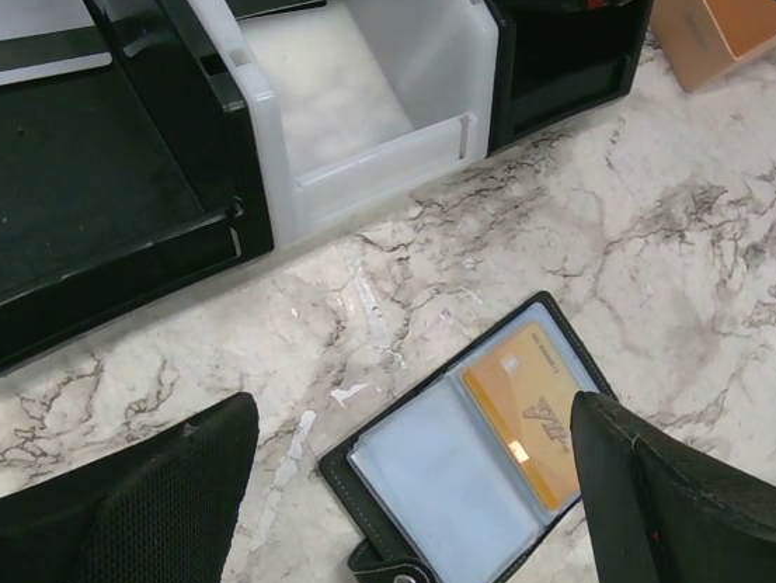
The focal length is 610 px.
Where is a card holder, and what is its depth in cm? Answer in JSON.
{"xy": [435, 419], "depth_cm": 29.0}
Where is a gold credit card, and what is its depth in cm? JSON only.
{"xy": [522, 385], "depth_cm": 31.7}
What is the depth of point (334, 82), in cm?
30.9
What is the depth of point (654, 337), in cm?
38.0
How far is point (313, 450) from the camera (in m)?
0.27
